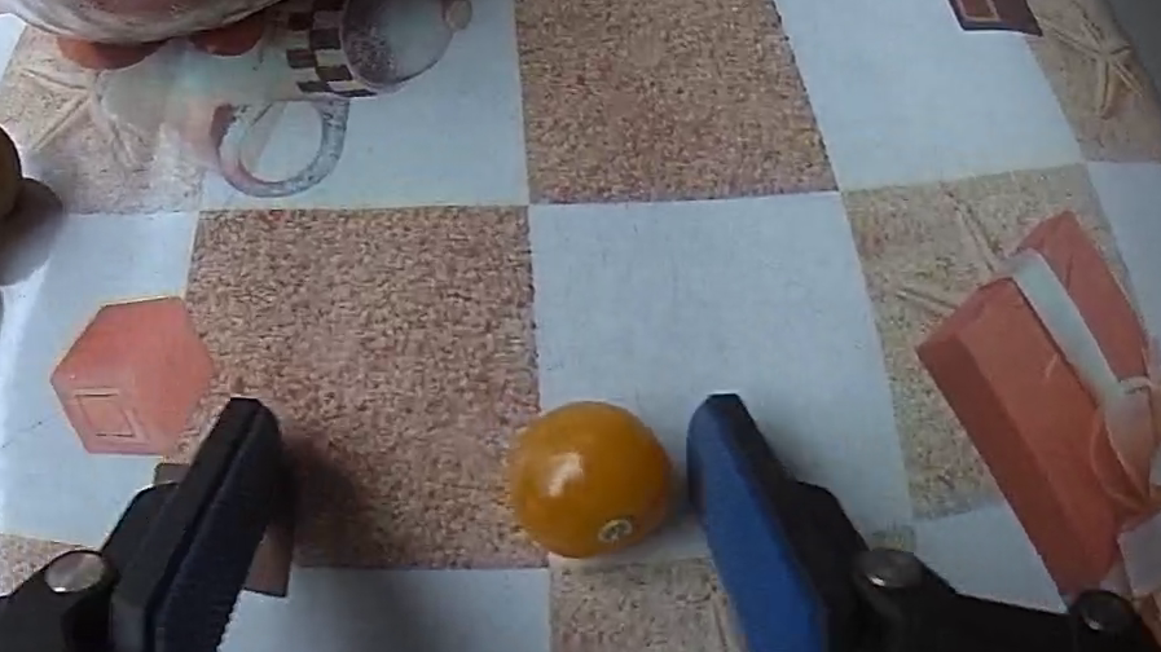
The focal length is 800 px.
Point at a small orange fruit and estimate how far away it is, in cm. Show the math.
Pixel: (588, 479)
Edge pixels: (510, 503), (669, 454)
Size in pixels = √((669 − 510)² + (503 − 454)²) = 166 px
Real size ≈ 2.3 cm
Distance = focal length × real size ÷ size in pixels = 800 × 2.3 ÷ 166 = 11.1 cm
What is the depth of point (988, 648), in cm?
6.1
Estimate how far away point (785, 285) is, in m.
0.137
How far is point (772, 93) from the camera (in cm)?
16.0
